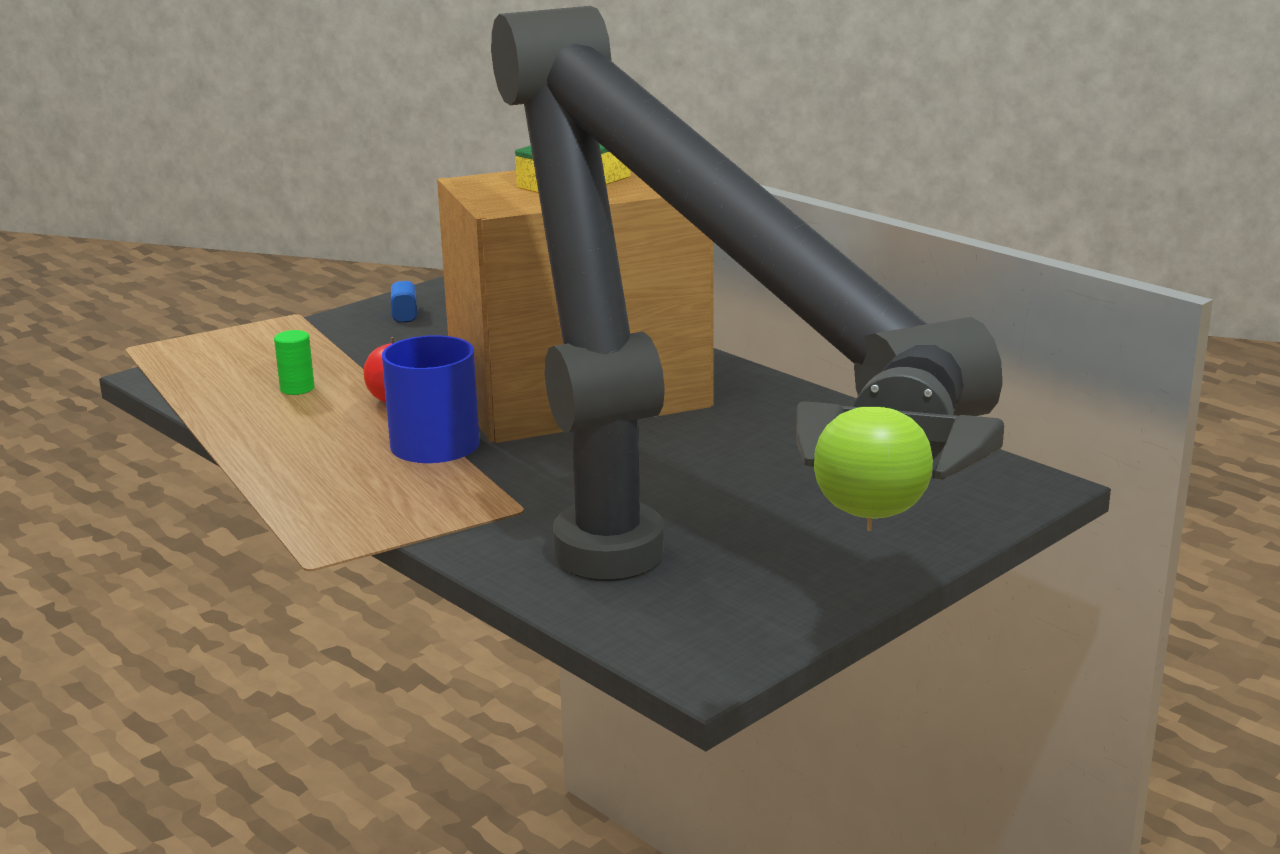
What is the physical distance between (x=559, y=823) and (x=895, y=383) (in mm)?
1670

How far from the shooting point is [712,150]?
4.163ft

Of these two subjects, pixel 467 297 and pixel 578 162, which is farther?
pixel 467 297

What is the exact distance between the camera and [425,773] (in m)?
2.68

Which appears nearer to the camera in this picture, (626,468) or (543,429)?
(626,468)

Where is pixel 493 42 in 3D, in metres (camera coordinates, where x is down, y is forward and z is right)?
(-0.321, 1.362, -0.122)

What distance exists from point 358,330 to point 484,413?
36.3cm

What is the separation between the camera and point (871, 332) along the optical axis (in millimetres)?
1179

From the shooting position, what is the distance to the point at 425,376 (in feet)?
5.17

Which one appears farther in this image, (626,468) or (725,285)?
(725,285)

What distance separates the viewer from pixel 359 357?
1.88 meters

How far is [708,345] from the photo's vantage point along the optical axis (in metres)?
1.71

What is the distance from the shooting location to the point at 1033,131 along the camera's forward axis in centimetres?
433.1

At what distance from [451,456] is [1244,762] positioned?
165.8cm

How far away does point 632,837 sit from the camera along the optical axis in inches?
99.29

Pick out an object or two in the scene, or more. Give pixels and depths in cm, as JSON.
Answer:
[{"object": "charger", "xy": [403, 301], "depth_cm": 197.3}]

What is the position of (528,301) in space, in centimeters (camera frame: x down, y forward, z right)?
(-12.4, 161.4, -11.0)

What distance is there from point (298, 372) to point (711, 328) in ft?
1.48
